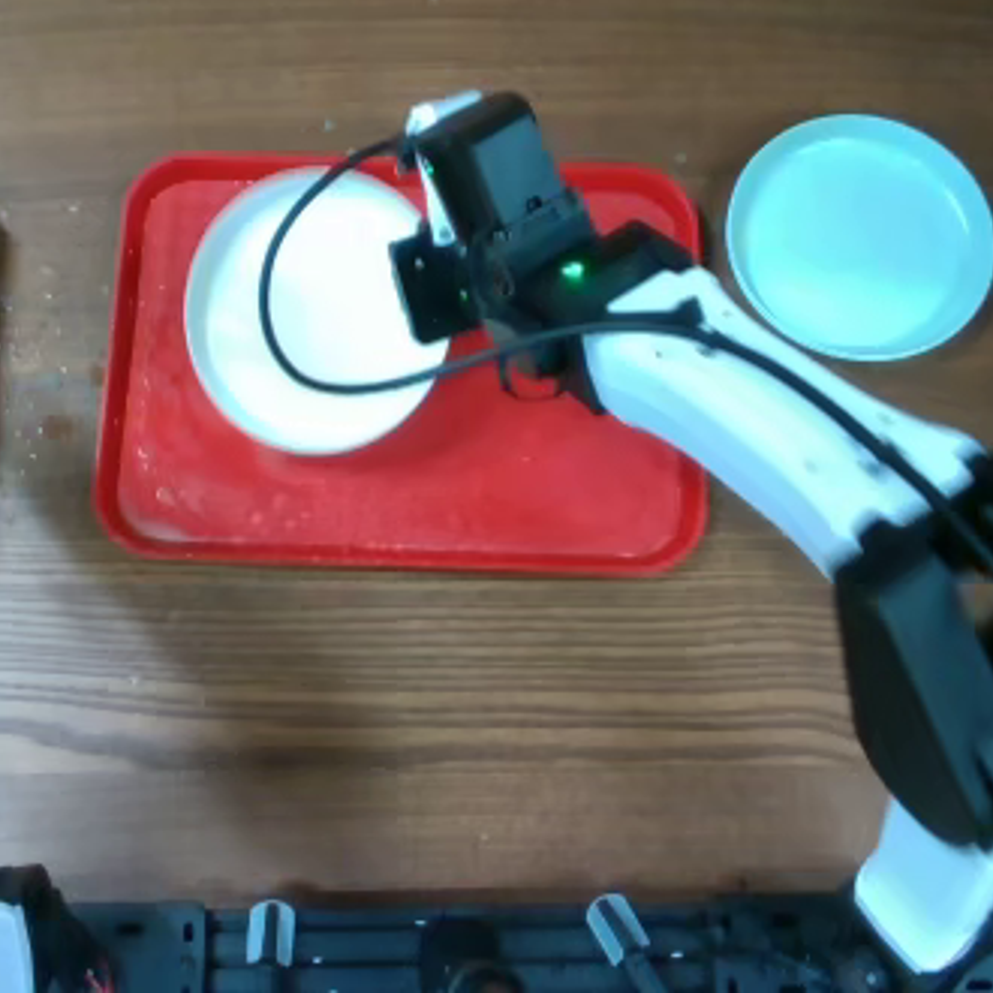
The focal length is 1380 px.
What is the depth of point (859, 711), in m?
0.509
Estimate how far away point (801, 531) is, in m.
0.521
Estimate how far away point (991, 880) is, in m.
0.587
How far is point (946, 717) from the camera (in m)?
0.466
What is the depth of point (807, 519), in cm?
50.7
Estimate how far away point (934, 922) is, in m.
0.623
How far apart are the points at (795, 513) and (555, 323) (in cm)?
15.6
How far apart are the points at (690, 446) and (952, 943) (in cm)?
27.5
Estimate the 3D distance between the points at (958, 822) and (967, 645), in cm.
6.6
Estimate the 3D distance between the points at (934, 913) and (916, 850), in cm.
4.7
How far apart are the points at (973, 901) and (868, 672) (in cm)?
19.2
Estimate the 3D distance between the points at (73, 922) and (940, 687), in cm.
47.6
